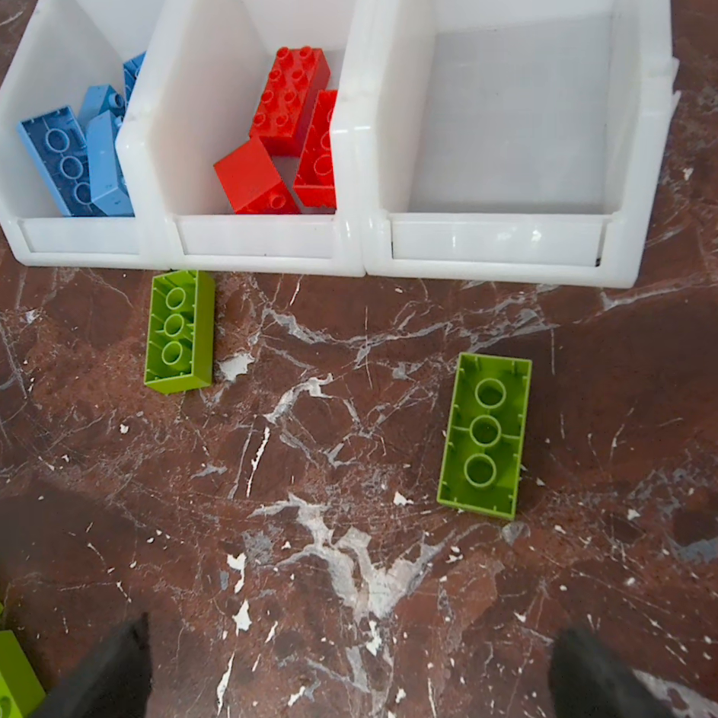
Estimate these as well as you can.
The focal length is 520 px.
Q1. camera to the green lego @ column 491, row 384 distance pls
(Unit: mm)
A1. It's 231 millimeters away.

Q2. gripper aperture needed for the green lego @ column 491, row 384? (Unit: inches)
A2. Maybe 1.3 inches.

